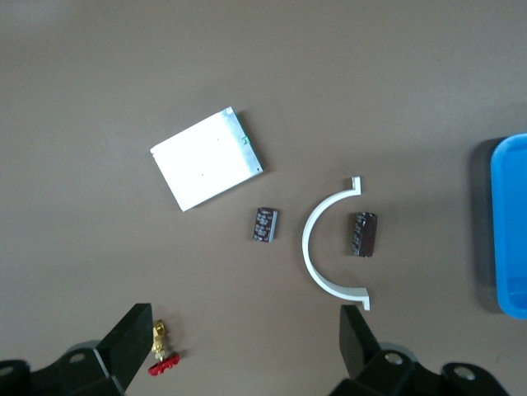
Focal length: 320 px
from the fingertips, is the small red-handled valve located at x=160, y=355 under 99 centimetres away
Yes
